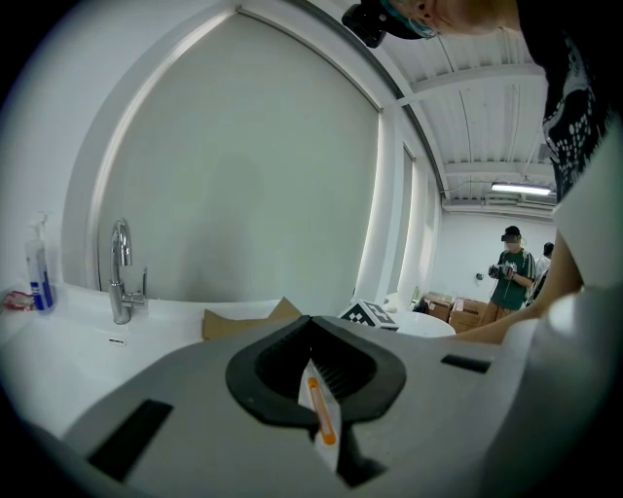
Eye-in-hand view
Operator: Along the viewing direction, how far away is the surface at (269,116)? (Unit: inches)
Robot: 21.9
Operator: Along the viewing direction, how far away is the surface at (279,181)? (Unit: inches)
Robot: 26.0
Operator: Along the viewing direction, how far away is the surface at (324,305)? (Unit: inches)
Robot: 39.0
